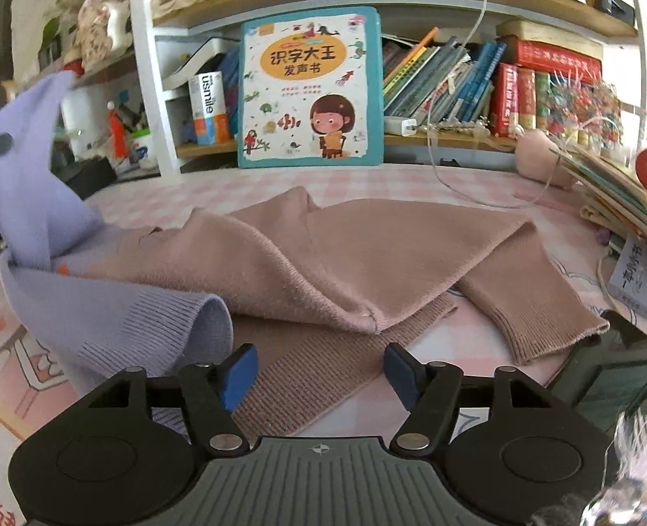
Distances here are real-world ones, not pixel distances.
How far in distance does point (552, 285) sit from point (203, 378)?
225mm

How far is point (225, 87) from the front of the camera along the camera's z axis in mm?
535

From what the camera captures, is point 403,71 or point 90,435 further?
point 403,71

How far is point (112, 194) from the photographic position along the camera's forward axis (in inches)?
20.95

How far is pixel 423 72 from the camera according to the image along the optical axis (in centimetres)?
45.8

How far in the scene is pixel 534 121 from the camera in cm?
48.5

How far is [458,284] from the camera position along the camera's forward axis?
0.198 metres

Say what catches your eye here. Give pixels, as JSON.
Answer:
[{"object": "pink sweater", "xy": [371, 254]}]

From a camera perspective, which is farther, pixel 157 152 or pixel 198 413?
pixel 157 152

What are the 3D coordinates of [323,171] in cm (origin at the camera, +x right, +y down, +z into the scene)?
(0.0, -13.5, 45.6)

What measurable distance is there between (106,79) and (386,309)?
1053mm

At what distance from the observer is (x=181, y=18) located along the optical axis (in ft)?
1.378

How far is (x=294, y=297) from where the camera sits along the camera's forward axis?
150 mm

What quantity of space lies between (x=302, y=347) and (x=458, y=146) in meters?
0.440

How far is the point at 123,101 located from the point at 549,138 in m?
1.139

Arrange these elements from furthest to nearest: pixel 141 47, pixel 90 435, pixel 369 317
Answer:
pixel 141 47 > pixel 369 317 > pixel 90 435

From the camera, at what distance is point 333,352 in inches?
5.83

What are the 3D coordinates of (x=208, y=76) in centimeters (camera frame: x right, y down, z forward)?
(-20.9, -34.5, 48.5)
